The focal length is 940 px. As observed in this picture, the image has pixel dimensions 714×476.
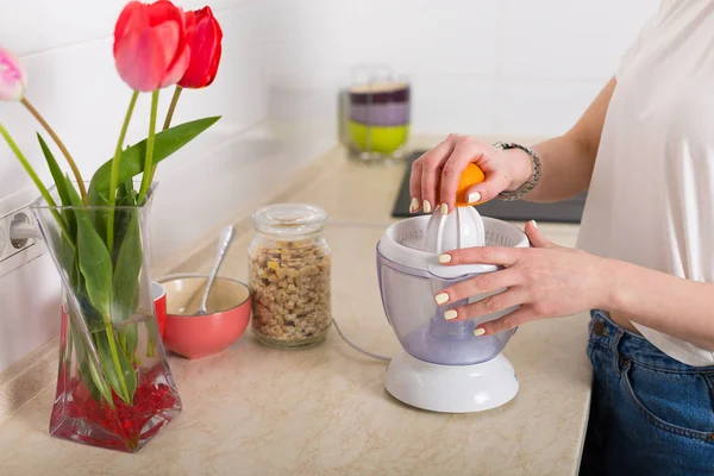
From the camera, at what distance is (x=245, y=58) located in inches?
66.1

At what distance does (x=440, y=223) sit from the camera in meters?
1.04

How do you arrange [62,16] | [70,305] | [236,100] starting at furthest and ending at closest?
[236,100] → [62,16] → [70,305]

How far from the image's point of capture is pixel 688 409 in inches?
44.3

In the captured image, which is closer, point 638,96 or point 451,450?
point 451,450

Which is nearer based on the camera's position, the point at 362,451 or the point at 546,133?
the point at 362,451

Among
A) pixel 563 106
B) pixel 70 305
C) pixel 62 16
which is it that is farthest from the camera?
pixel 563 106

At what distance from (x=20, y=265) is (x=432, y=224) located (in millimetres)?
470

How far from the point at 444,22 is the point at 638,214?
1.17 meters

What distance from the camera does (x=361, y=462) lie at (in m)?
0.96

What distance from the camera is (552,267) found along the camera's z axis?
992 millimetres

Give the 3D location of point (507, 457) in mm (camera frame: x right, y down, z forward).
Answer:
(156, 227, 971)

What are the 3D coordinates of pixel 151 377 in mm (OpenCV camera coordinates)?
(-221, 150, 1009)

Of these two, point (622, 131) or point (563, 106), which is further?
point (563, 106)

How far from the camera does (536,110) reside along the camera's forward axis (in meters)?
2.31

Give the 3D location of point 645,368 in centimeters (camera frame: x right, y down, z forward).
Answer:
(36, 16, 116)

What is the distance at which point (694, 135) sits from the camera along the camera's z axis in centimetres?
112

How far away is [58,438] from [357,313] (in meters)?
0.48

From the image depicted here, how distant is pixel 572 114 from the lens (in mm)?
2295

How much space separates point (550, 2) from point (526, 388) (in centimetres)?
134

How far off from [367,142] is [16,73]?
56.2 inches

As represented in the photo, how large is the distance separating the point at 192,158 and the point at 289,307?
0.42 metres

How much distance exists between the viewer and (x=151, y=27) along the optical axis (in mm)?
814
